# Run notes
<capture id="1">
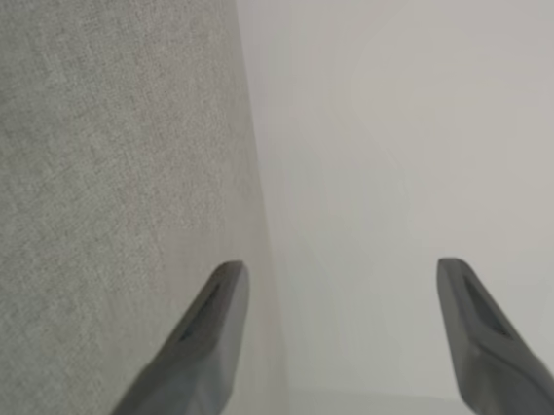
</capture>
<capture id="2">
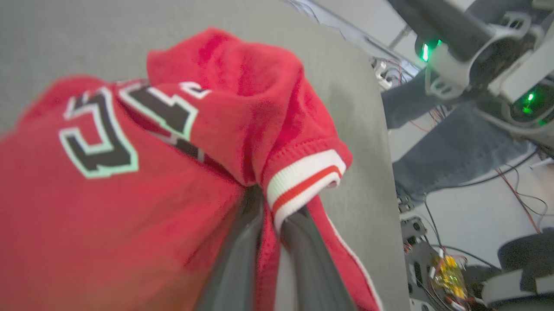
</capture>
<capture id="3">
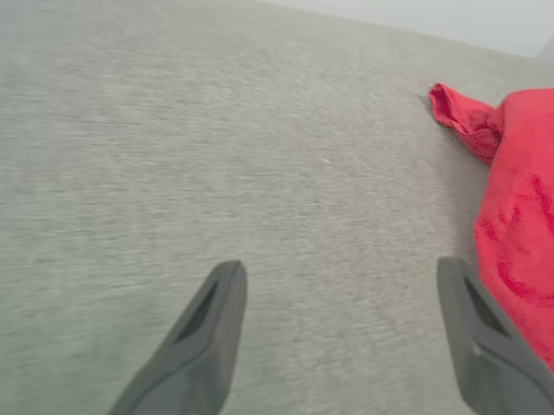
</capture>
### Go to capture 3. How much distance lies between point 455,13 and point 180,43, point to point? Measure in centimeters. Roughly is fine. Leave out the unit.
47

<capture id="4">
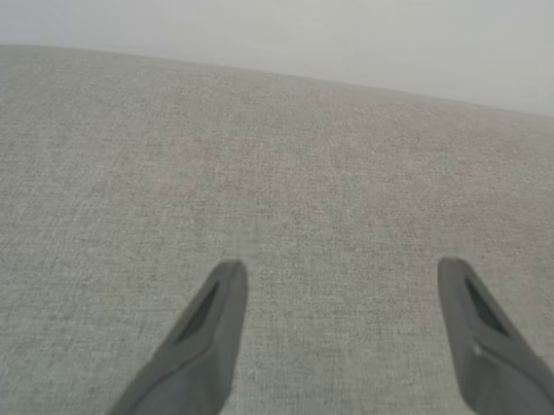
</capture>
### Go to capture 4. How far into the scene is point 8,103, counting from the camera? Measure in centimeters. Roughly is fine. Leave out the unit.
28

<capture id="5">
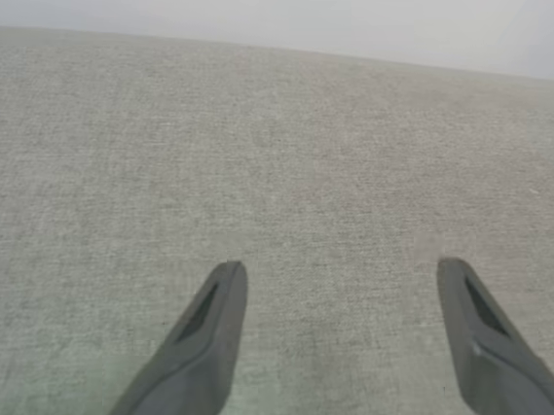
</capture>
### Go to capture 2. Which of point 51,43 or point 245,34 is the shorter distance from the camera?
point 51,43

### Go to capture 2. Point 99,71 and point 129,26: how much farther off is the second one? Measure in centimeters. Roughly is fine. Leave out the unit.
4

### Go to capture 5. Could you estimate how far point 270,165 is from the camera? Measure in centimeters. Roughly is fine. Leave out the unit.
20

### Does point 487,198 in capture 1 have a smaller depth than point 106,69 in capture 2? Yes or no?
no

